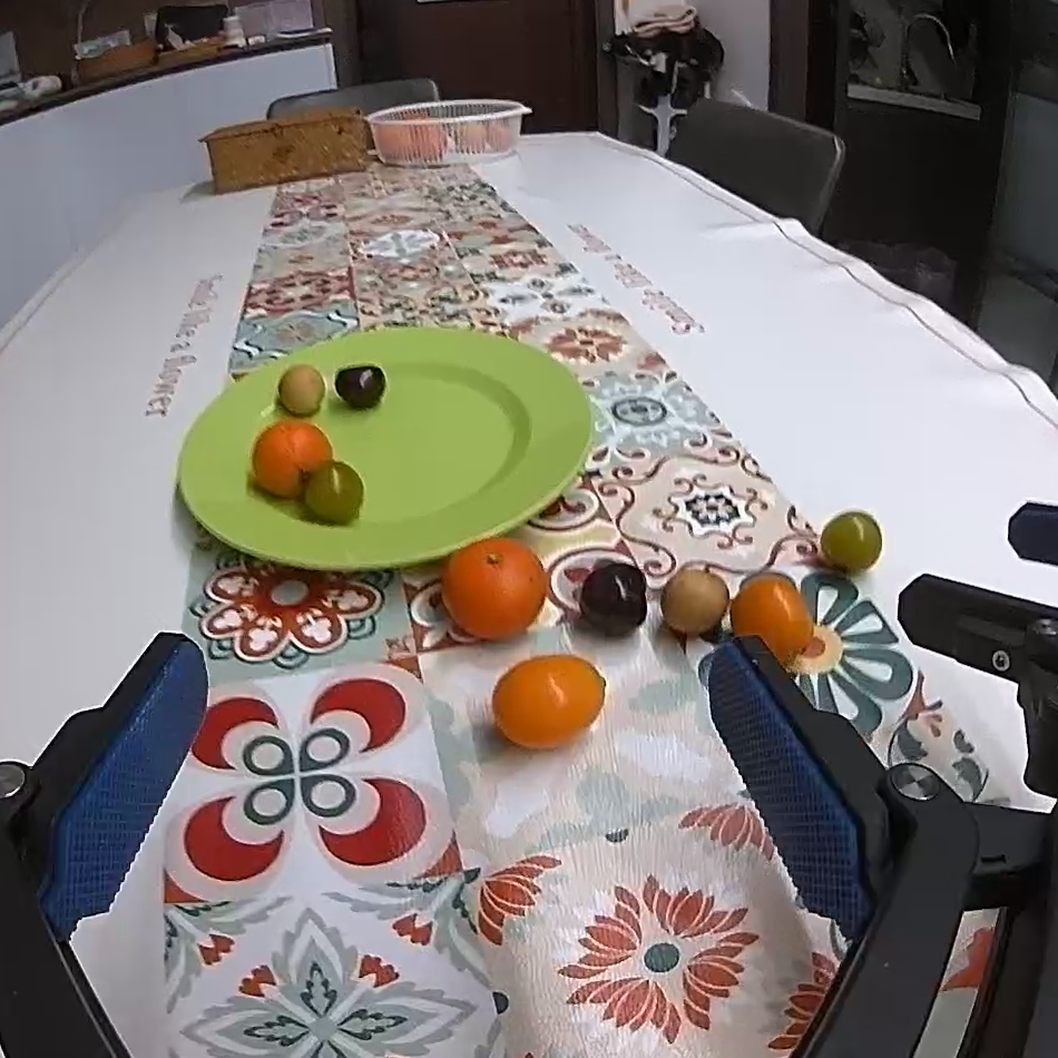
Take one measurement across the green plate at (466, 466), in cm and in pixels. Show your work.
Actual size ≈ 21.5 cm
Opposite edges: (178, 458), (593, 439)
Apparent size = √((593 − 178)² + (458 − 439)²) = 415 px
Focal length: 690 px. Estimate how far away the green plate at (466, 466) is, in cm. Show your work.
Distance from the camera = focal length × actual size ÷ apparent size = 690 × 21.5 ÷ 415 = 35.7 cm
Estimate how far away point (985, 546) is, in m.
0.268
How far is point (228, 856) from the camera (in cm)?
18.8
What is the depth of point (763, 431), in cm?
36.1
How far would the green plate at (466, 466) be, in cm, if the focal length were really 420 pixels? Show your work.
Distance from the camera = focal length × actual size ÷ apparent size = 420 × 21.5 ÷ 415 = 21.8 cm
